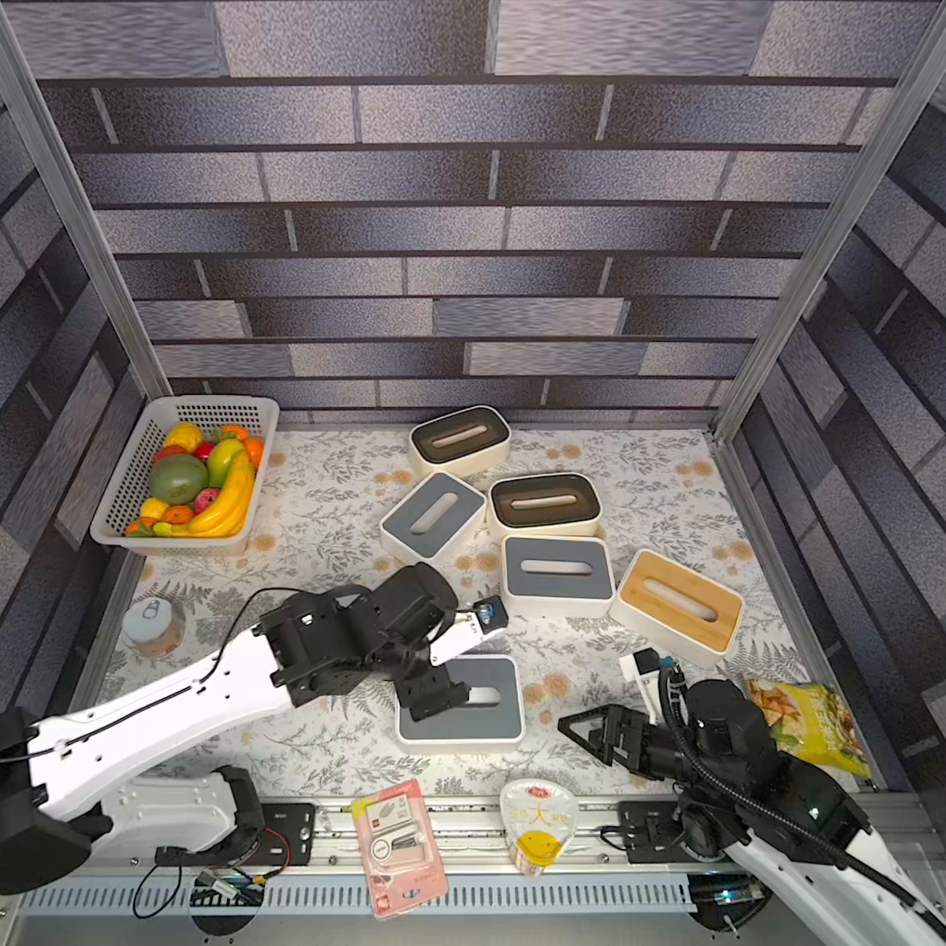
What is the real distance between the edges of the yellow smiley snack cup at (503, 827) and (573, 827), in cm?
8.3
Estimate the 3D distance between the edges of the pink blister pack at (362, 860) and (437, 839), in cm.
9.8
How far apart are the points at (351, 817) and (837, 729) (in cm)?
68.6
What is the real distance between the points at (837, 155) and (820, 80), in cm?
11.8
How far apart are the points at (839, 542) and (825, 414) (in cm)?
21.4
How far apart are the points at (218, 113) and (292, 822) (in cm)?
98.2
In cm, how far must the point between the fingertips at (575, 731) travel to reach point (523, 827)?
13.4
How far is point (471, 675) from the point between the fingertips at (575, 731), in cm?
15.9
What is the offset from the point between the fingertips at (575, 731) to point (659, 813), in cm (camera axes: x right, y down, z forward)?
11.7, 11.8, 1.7
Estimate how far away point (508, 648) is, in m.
0.924
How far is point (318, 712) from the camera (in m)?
0.860
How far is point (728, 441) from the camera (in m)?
1.278
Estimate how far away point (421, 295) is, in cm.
104.0
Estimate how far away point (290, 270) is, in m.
0.998
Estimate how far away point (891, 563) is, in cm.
82.1
